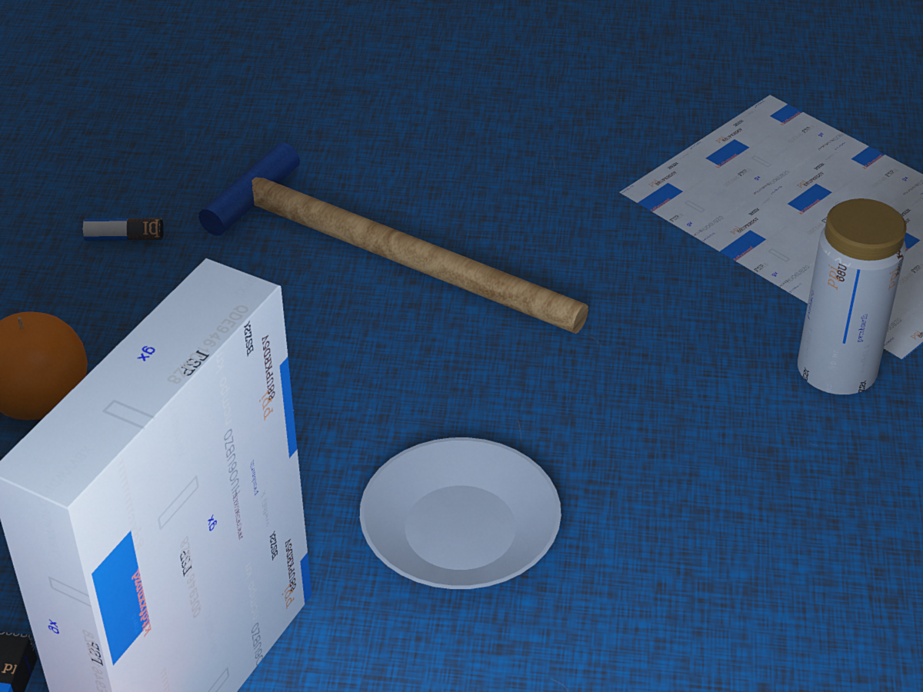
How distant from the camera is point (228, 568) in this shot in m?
1.043

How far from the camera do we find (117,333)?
1.367 metres

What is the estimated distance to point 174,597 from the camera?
0.992 meters

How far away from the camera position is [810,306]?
4.198 feet

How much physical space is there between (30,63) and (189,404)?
2.694 feet

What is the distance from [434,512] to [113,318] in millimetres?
336

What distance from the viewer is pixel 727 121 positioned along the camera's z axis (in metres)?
1.573

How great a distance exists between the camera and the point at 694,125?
1.569m

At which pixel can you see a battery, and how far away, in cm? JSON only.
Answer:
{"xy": [123, 229], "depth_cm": 143.9}

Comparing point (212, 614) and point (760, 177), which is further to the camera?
point (760, 177)

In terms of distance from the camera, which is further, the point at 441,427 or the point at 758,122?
the point at 758,122

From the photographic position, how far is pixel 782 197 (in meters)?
1.490

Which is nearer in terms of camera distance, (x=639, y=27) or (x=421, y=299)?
(x=421, y=299)

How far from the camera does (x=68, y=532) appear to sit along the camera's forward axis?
872mm

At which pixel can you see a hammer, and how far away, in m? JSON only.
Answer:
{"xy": [381, 240], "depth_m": 1.417}

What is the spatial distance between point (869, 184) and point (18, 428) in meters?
0.751

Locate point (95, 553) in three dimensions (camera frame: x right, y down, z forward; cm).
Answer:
(-19.1, 10.8, 89.5)

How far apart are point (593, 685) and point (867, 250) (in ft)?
1.193

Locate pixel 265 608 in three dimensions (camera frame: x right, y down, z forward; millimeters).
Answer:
(-127, 170, 1111)
